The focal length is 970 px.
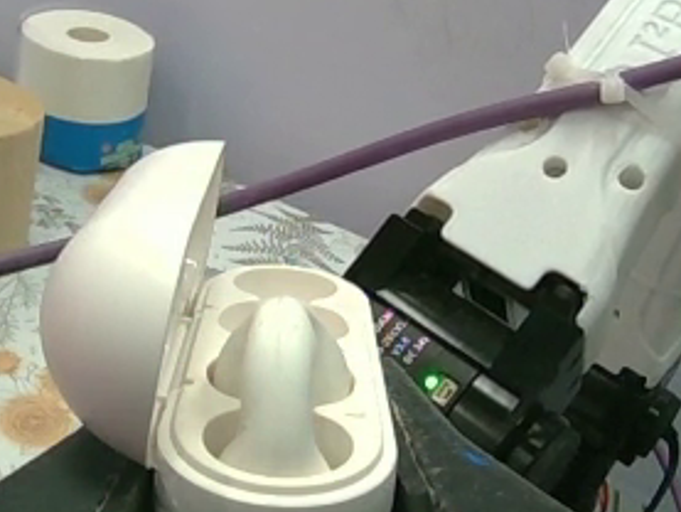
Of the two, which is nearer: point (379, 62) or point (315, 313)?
point (315, 313)

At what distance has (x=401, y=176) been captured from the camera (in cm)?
87.9

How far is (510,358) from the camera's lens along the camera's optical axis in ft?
0.867

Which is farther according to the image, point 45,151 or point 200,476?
point 45,151

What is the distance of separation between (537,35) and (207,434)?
0.750m

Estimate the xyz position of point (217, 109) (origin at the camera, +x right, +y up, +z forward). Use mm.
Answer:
(-117, 139, 912)

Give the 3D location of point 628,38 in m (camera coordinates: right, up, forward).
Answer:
(0.087, 0.066, 0.298)

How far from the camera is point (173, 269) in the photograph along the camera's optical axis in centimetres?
9.6

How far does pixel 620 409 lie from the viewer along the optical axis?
53.3 cm

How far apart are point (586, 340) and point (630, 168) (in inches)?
2.07

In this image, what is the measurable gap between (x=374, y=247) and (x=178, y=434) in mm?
191

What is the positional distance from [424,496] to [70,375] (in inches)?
1.41

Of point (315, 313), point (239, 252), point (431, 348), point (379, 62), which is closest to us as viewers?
point (315, 313)

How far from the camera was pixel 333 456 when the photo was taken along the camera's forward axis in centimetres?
9.6

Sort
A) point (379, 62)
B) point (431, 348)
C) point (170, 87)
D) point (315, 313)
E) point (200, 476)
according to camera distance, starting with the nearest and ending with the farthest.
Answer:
point (200, 476) < point (315, 313) < point (431, 348) < point (379, 62) < point (170, 87)

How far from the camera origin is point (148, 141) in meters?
0.942

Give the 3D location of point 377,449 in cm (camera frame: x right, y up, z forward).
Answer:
(0.3, -1.9, 9.3)

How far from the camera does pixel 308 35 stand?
85.5 cm

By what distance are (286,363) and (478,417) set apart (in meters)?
0.174

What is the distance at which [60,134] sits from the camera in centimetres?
79.8

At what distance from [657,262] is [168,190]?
383 millimetres

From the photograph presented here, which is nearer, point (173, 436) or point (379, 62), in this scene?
point (173, 436)

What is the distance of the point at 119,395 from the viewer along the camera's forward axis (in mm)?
91
